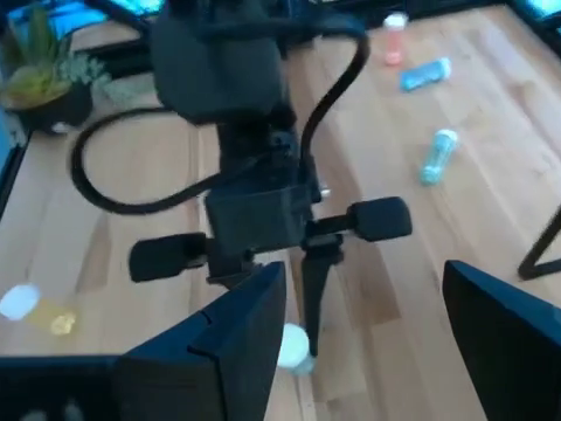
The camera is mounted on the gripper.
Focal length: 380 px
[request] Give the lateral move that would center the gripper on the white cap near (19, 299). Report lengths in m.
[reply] left by 0.262
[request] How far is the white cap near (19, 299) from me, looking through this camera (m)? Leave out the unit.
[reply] 0.298
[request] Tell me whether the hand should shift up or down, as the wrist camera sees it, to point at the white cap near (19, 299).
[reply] down
